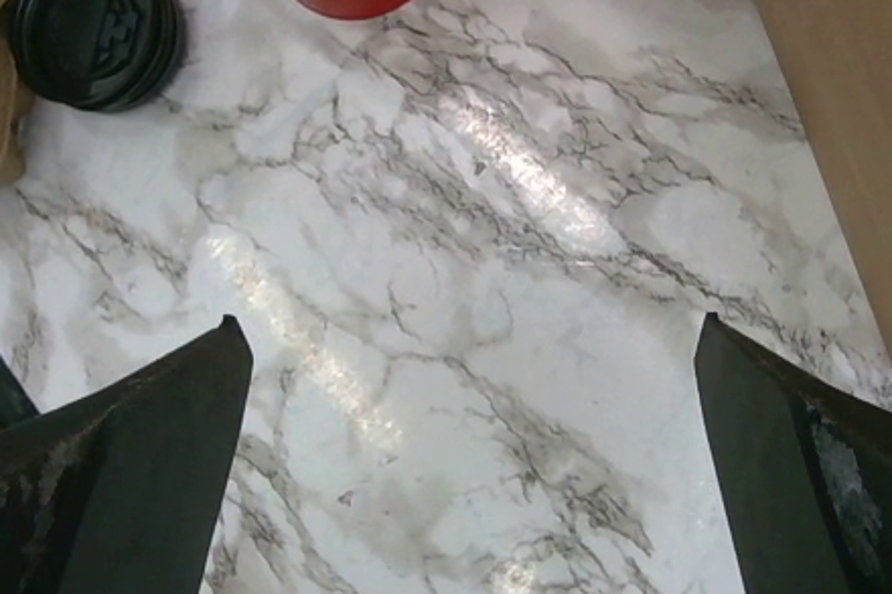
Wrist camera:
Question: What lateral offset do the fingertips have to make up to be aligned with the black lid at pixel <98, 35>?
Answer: left 21.8cm

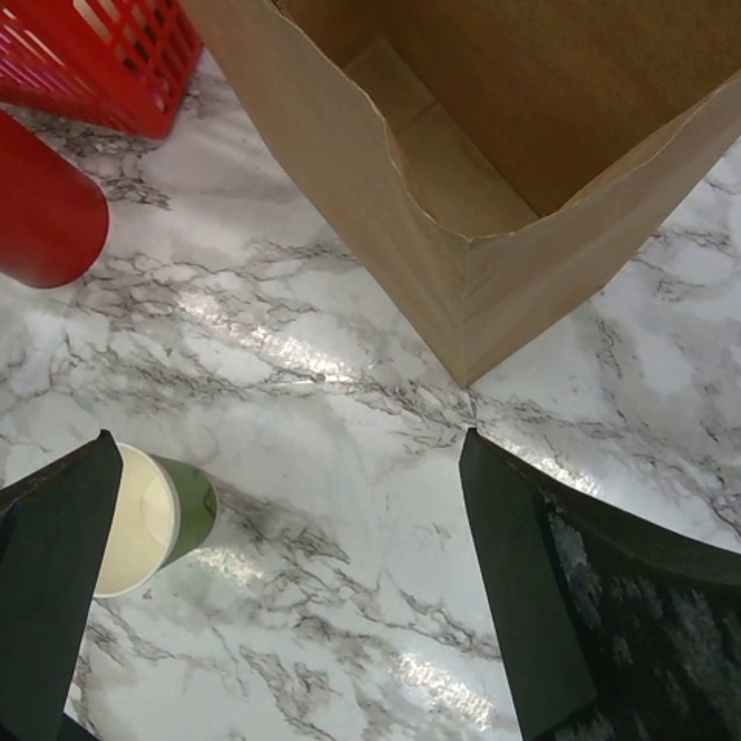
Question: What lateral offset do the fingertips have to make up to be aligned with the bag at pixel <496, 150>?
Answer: right 13.5cm

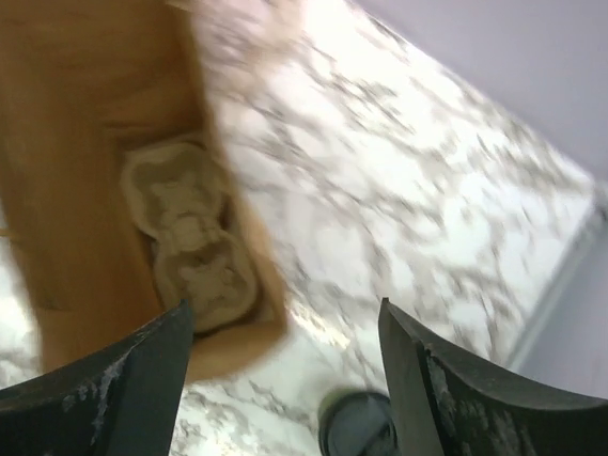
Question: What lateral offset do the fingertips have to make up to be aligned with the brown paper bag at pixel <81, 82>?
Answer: left 18.3cm

